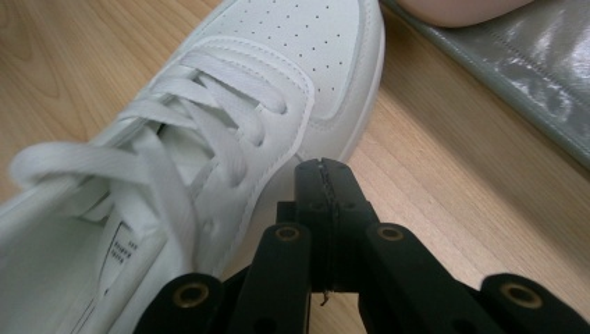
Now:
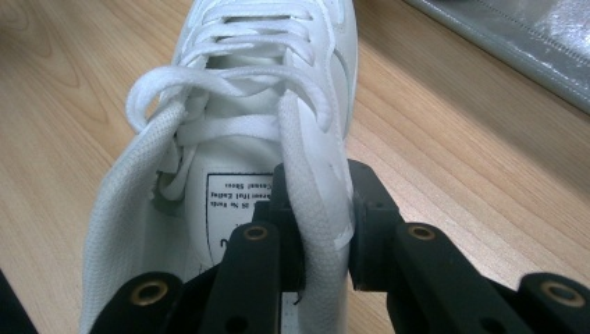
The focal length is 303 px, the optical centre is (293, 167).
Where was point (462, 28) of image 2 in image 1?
[473, 67]
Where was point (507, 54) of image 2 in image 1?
[518, 102]
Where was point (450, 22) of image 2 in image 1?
[460, 59]
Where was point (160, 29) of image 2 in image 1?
[147, 39]
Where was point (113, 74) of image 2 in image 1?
[95, 86]
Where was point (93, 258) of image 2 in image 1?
out of view
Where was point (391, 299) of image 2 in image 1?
on the gripper
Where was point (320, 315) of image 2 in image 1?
out of view
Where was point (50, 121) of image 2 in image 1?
[28, 134]
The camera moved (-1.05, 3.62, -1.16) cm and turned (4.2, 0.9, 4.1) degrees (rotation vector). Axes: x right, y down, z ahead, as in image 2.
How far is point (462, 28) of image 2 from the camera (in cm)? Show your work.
In image 1: (473, 67)
Lens distortion: small
Corrected for the turn = (473, 67) rotated by (-4.2, -0.9, -4.1) degrees = (456, 80)
Disparity in y = 80 - 28 = 52 px
Pixels from centre = 80 - 167 = -87 px
Depth = (focal length * move down - pixels from centre * move ahead) / disparity = (303 * 3.62 - (-87) * (-1.16)) / 52 = (1096.86 - 100.92) / 52 = 995.94 / 52 = 19.2 cm
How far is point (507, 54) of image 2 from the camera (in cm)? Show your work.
In image 1: (518, 102)
Lens distortion: small
Corrected for the turn = (518, 102) rotated by (-4.2, -0.9, -4.1) degrees = (503, 110)
Disparity in y = 110 - 54 = 56 px
Pixels from centre = 110 - 167 = -57 px
Depth = (focal length * move down - pixels from centre * move ahead) / disparity = (303 * 3.62 - (-57) * (-1.16)) / 56 = (1096.86 - 66.12) / 56 = 1030.74 / 56 = 18.4 cm
